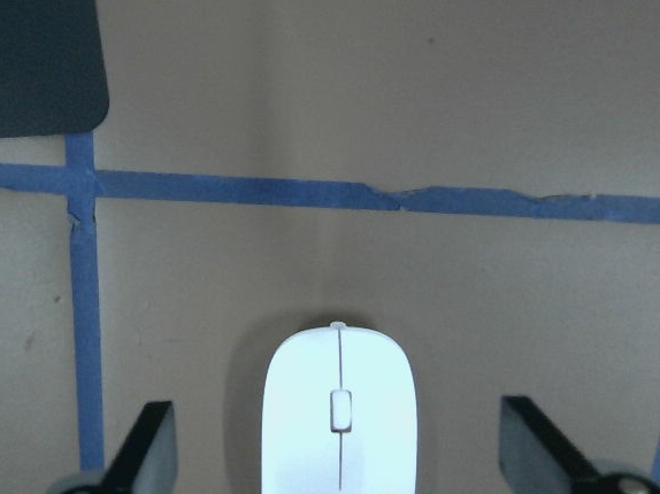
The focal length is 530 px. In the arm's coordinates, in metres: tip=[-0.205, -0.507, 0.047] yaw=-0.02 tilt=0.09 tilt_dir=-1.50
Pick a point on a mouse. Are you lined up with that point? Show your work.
Mouse: pixel (339, 408)
Spot straight below the gripper: (327, 366)
Offset right in the picture ≈ 0.004 m
Offset up in the picture ≈ -0.015 m
Picture right, in the arm's axes = (cos(yaw), sin(yaw)) = (cos(-0.02), sin(-0.02)) = (1.000, -0.020)
Picture up, in the arm's axes = (-sin(yaw), cos(yaw)) = (0.020, 1.000)
Move = offset right * picture right + offset up * picture up = 0.004 * (1.000, -0.020) + (-0.015) * (0.020, 1.000) = (0.004, -0.015) m
New position = tip + move = (-0.205, -0.507) + (0.004, -0.015) = (-0.201, -0.522) m
Length of the move = sqrt(0.004^2 + (-0.015)^2) = 0.016 m
Lined up (within 0.02 m)? 0.016 < 0.02, so yes
